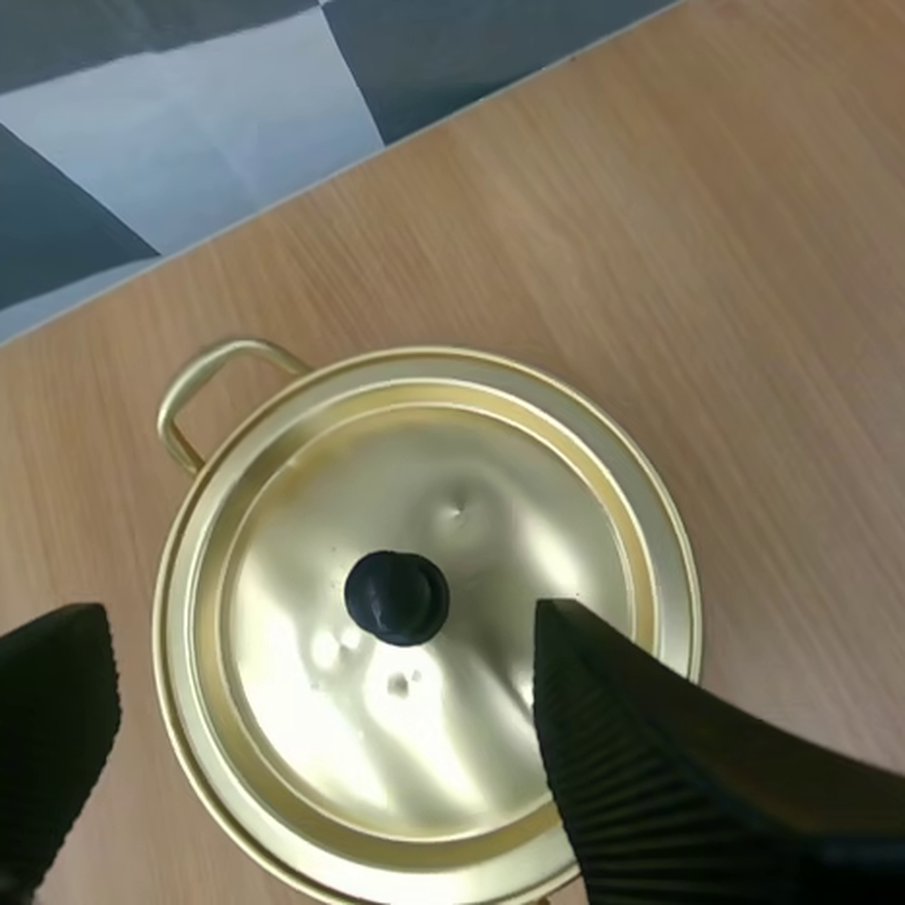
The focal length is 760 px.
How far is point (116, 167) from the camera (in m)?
0.379
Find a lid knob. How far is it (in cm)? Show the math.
Location: (397, 596)
Opposite edges: (345, 598), (447, 598)
Apparent span = 447 - 345 = 102 px
True span ≈ 3.0 cm
Distance = focal length × true span / apparent span = 760 × 3.0 / 102 = 22.4 cm
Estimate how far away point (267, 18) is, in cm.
30.9
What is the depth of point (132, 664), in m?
0.327
